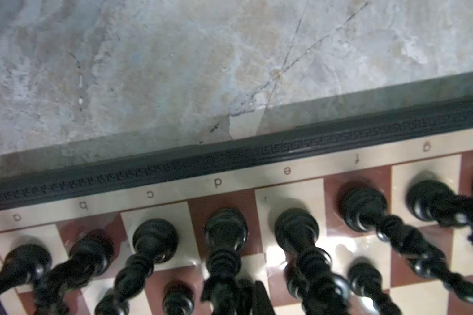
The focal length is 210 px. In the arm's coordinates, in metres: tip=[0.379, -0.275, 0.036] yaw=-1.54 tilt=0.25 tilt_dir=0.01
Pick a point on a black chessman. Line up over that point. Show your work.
Black chessman: at (326, 297)
Where the gripper would land: (238, 275)
Gap right in the image ≈ 0.025 m
Gap up in the image ≈ 0.024 m (as if seen from straight overhead; perspective puts the point's pixel below the landing spot)
Image right, in the arm's axes = (cos(yaw), sin(yaw)) = (cos(-1.54), sin(-1.54)) = (0.031, -1.000)
Image up, in the arm's axes = (-sin(yaw), cos(yaw)) = (1.000, 0.031)
Move = gap right · image right + gap up · image up = 0.025 · (0.031, -1.000) + 0.024 · (1.000, 0.031) = (0.025, -0.024) m
Goal = tip + move = (0.379, -0.275) + (0.025, -0.024) = (0.404, -0.299) m
Length of the move = √(0.025² + (-0.024)²) = 0.035 m
Already lined up (within 0.02 m)? 0.035 ≥ 0.02, so no
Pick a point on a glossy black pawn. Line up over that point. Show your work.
Glossy black pawn: at (365, 277)
Where the gripper would land: (238, 275)
Gap right in the image ≈ 0.060 m
Gap up in the image ≈ 0.002 m
Image right, in the arm's axes = (cos(yaw), sin(yaw)) = (cos(-1.54), sin(-1.54)) = (0.031, -1.000)
Image up, in the arm's axes = (-sin(yaw), cos(yaw)) = (1.000, 0.031)
Move = gap right · image right + gap up · image up = 0.060 · (0.031, -1.000) + 0.002 · (1.000, 0.031) = (0.004, -0.060) m
Goal = tip + move = (0.379, -0.275) + (0.004, -0.060) = (0.383, -0.335) m
Length of the move = √(0.004² + (-0.060)²) = 0.060 m
Already lined up (within 0.02 m)? 0.060 ≥ 0.02, so no
